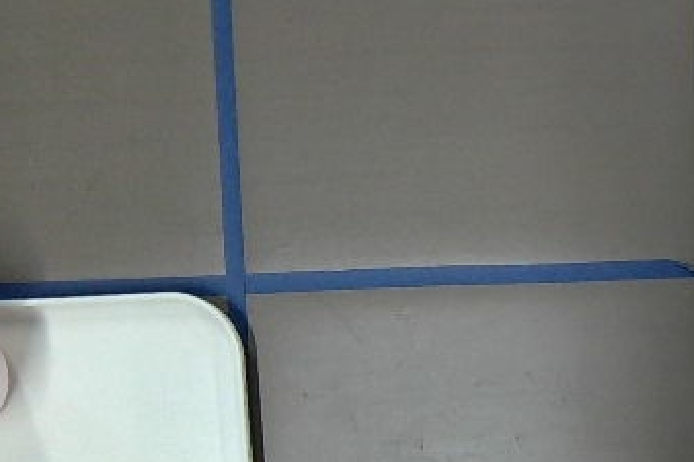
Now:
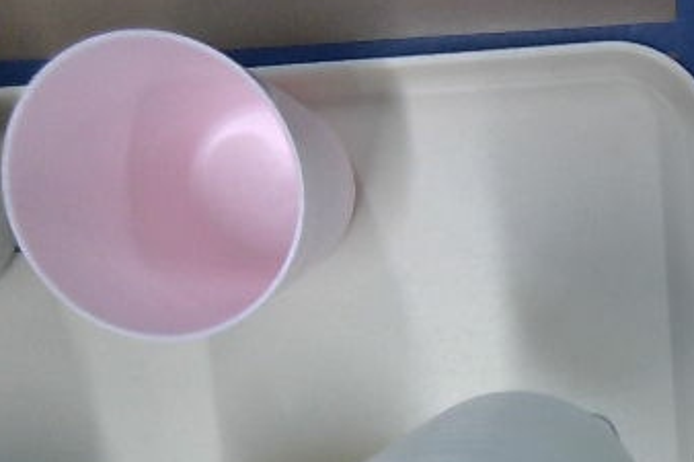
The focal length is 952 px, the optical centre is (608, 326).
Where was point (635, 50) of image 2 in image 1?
[185, 298]
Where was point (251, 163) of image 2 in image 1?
out of view
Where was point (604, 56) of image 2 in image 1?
[172, 298]
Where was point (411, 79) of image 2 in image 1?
[49, 310]
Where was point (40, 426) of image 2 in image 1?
out of view
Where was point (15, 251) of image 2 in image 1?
out of view
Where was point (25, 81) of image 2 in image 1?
out of view
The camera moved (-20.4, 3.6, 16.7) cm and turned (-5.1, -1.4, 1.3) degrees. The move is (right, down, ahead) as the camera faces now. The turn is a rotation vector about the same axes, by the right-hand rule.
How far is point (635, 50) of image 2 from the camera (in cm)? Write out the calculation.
Match in image 1: (185, 298)
Lens distortion: small
Without the rotation = (185, 298) rotated by (5.1, 1.4, -1.3) degrees = (209, 223)
Parallax in x = 209 - 635 = -426 px
Pixels from centre = 209 - 608 = -399 px
Depth = (focal length × move right - pixels from centre × move ahead) / parallax = (952 × (-20.4) - (-399) × 16.7) / (-426) = (-19420.8 - (-6663.3)) / (-426) = -12757.5 / (-426) = 29.9 cm
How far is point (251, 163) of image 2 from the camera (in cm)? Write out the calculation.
Match in image 1: out of view, so can't triangulate
Estimated depth ≈ 31.5 cm
